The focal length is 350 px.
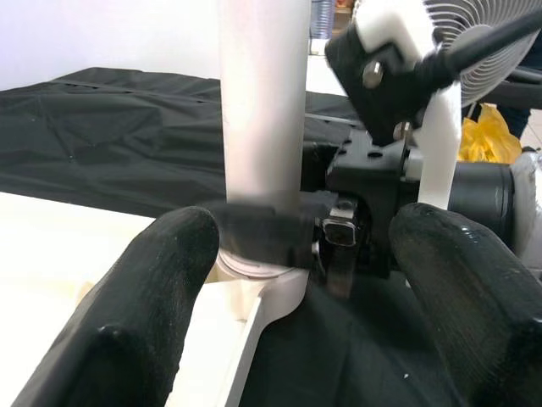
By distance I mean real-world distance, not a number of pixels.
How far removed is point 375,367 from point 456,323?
0.132 meters

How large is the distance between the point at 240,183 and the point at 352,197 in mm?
62

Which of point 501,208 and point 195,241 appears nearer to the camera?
point 195,241

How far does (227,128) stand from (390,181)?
0.281ft

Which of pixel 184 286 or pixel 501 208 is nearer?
pixel 184 286

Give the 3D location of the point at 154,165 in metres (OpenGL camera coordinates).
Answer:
(-0.126, 0.040, -0.359)

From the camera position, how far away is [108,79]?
591 mm

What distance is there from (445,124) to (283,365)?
5.57 inches

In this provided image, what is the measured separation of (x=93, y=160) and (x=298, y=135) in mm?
281

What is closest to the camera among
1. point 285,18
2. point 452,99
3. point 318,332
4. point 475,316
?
point 475,316

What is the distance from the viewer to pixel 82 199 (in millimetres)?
302

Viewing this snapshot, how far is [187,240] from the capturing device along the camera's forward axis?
0.078m

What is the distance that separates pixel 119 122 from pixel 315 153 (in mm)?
352

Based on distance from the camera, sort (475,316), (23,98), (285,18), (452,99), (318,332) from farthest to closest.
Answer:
(23,98) → (318,332) → (285,18) → (452,99) → (475,316)

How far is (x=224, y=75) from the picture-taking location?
16.5cm

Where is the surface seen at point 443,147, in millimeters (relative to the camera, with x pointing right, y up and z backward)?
(57, 19, -116)

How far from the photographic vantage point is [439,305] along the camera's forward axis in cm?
7.1

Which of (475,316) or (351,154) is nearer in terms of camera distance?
(475,316)

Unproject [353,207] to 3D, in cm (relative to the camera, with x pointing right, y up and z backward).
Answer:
(3.1, -0.2, -13.7)

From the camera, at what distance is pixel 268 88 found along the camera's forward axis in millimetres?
158

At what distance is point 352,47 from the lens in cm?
11.0

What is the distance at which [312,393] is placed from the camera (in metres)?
0.169

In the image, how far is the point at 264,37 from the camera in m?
0.149
